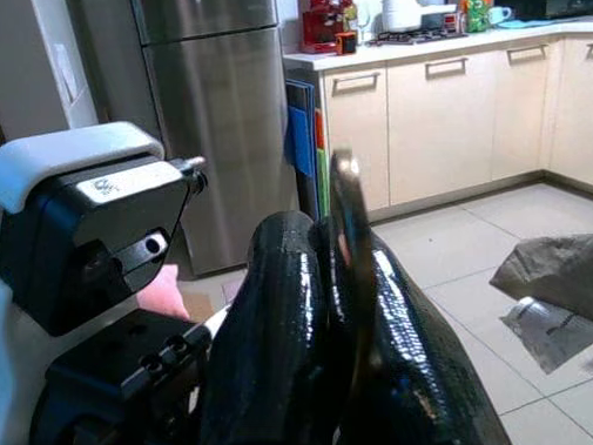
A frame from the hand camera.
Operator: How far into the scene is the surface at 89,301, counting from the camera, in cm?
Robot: 12.9
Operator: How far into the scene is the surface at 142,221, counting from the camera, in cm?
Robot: 12.9
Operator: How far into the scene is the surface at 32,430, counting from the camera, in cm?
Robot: 13.2
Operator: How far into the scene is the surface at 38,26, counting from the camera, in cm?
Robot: 96.3
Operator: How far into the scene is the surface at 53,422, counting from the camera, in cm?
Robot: 12.8
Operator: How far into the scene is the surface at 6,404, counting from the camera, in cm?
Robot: 12.6
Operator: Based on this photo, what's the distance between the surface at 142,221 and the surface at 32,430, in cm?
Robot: 6.7
